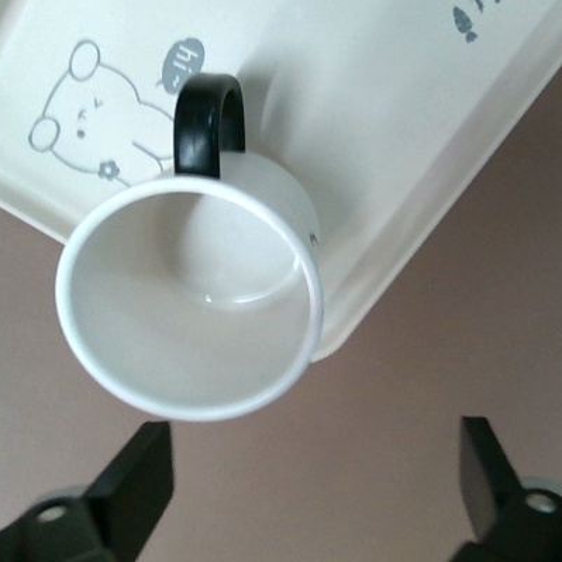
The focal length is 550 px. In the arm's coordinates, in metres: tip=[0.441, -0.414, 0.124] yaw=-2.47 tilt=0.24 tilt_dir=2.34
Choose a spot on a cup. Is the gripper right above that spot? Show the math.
Cup: pixel (189, 290)
Going straight down, the gripper lands at: (325, 269)
Gap right in the picture ≈ -0.071 m
Gap up in the picture ≈ -0.007 m
Picture right, in the arm's axes = (cos(yaw), sin(yaw)) = (cos(-2.47), sin(-2.47)) = (-0.783, -0.622)
Picture up, in the arm's axes = (-sin(yaw), cos(yaw)) = (0.622, -0.783)
Move = gap right · picture right + gap up · picture up = -0.071 · (-0.783, -0.622) + (-0.007) · (0.622, -0.783) = (0.051, 0.050) m
New position = tip + move = (0.441, -0.414) + (0.051, 0.050) = (0.492, -0.364) m
Length of the move = √(0.051² + 0.050²) = 0.071 m
Lined up (within 0.02 m)? 0.071 ≥ 0.02, so no
